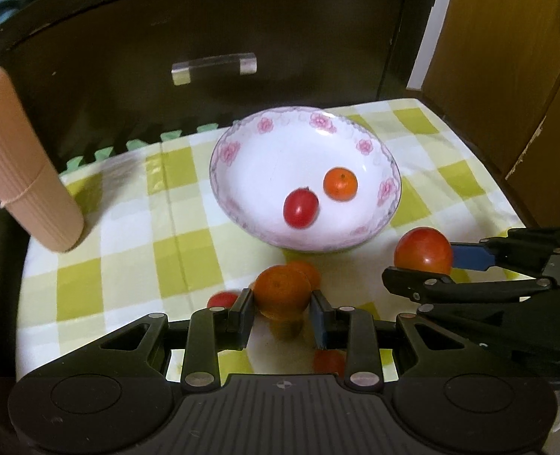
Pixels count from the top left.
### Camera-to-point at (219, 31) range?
22.9 centimetres

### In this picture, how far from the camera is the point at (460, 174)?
30.2 centimetres

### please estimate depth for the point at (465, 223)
26.5 centimetres

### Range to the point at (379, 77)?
32.6 centimetres

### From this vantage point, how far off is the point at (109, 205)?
25.2 centimetres

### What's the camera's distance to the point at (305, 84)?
31.3 centimetres

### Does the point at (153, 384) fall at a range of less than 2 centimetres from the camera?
no

